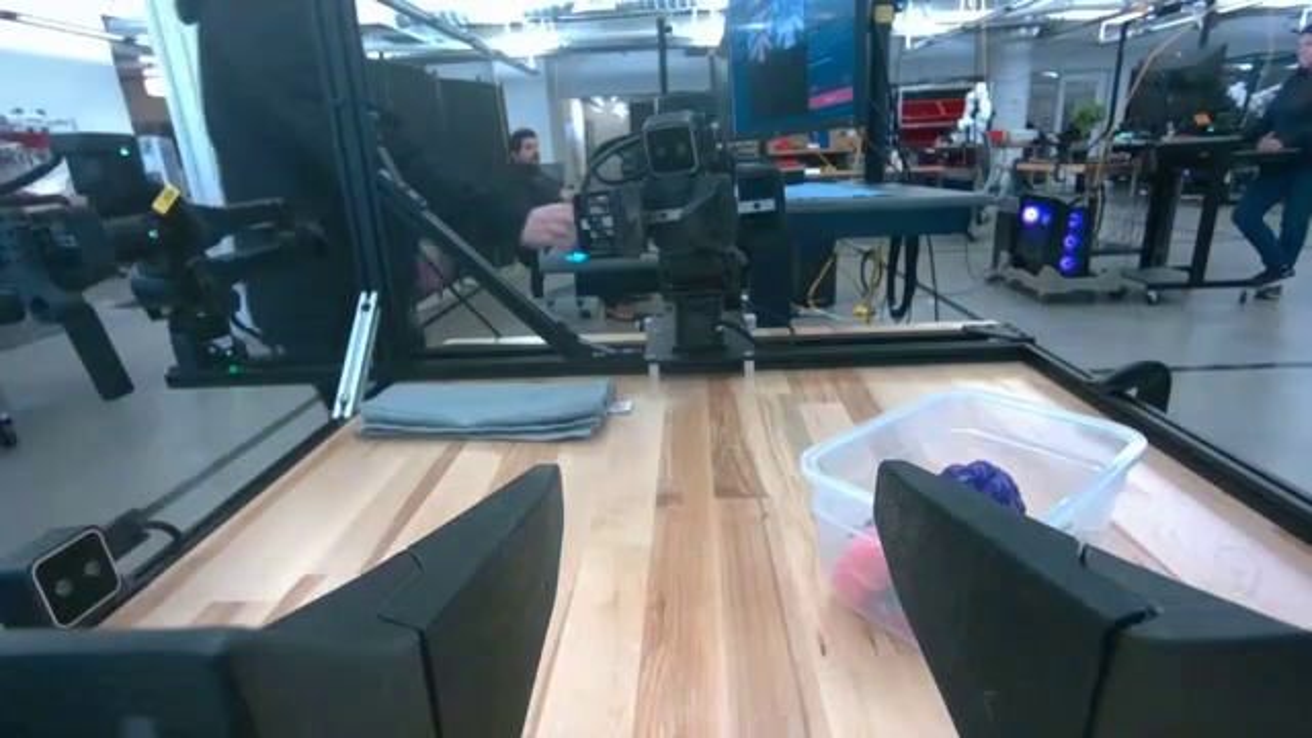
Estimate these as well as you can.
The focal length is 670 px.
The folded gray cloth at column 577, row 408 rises 1.5cm from the table.
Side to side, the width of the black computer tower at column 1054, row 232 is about 54.8cm.
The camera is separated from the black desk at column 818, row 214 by 115.2cm.
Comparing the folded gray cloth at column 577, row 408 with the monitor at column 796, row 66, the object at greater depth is the monitor.
